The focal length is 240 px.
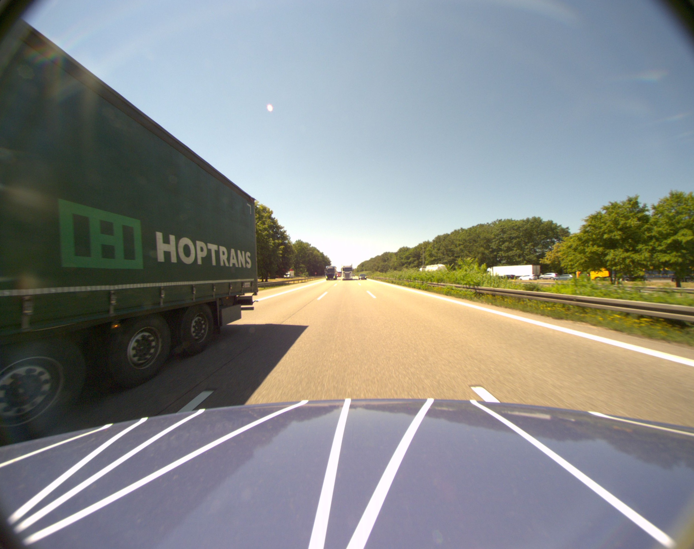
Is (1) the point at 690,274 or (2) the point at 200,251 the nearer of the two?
(2) the point at 200,251

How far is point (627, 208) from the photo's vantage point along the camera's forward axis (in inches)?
1133

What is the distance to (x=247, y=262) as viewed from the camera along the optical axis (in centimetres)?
717

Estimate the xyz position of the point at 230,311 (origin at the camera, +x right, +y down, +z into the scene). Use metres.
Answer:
(-3.15, 0.92, 6.50)

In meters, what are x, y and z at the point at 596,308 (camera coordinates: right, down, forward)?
(6.72, 0.86, 6.60)

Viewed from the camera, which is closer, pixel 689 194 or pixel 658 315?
pixel 658 315

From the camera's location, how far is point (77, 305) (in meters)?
2.63

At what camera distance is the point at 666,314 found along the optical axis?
5.10 metres

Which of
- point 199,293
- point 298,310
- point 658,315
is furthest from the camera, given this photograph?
point 298,310

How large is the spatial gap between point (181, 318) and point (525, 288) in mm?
12318

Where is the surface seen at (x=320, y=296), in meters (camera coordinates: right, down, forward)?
(-1.97, 1.41, 17.46)

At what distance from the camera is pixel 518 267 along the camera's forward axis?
2768 inches

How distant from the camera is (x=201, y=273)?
15.9 feet

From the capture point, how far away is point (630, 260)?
27.8m

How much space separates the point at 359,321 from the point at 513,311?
604cm

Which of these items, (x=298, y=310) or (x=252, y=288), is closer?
(x=252, y=288)

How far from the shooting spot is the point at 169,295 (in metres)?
3.98

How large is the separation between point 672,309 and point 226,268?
32.9ft

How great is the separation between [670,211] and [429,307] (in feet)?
111

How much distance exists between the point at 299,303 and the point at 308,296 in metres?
4.68

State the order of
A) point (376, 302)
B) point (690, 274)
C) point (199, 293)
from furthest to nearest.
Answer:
point (690, 274), point (376, 302), point (199, 293)

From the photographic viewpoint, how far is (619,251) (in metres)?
27.2

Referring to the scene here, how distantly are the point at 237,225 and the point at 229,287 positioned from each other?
174cm
